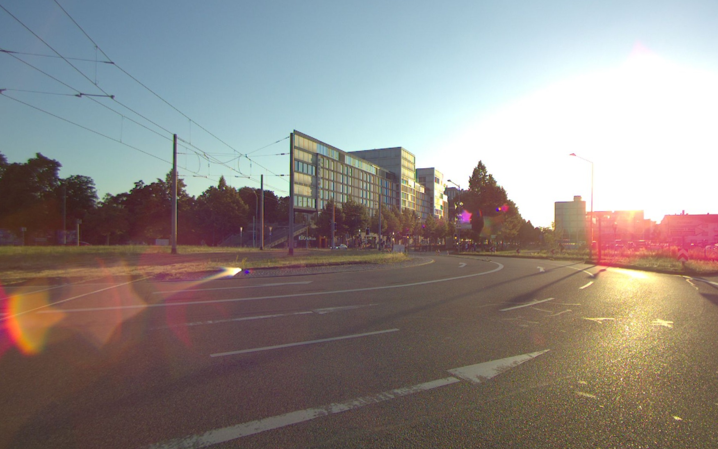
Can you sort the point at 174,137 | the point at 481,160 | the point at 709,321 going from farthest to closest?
the point at 481,160 > the point at 174,137 > the point at 709,321

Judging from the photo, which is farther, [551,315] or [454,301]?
[454,301]

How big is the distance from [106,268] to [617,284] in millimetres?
17369

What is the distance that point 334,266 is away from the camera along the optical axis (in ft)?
54.7

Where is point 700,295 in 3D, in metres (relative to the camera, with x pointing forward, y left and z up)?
(10.44, -9.06, -1.82)

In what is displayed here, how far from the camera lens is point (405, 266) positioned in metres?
17.9

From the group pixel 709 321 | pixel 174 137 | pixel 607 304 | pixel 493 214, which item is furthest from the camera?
pixel 493 214

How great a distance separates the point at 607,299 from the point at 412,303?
4929 mm

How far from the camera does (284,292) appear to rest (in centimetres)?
985

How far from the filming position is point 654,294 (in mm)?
10535

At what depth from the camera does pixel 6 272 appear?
13152 millimetres

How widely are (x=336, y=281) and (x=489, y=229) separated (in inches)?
2279

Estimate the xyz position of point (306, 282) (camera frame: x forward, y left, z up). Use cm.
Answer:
(1174, 153, -162)

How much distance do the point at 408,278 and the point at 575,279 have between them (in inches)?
238

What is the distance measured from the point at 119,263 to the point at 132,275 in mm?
5579

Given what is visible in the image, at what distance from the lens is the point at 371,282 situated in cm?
1184

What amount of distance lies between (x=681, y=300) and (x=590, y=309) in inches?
124

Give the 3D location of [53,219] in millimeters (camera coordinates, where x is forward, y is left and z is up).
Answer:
(76796, 56744, 953)

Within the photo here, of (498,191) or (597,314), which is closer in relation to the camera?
(597,314)

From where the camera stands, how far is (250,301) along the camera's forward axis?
27.7 feet

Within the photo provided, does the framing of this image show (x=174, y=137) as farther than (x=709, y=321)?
Yes

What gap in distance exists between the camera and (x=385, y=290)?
10371mm

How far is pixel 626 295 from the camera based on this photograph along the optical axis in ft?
32.9
